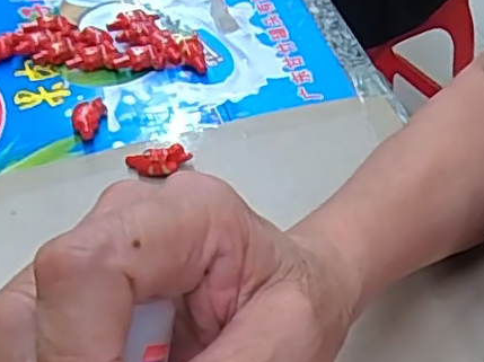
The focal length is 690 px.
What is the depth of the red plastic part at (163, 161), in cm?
41.1
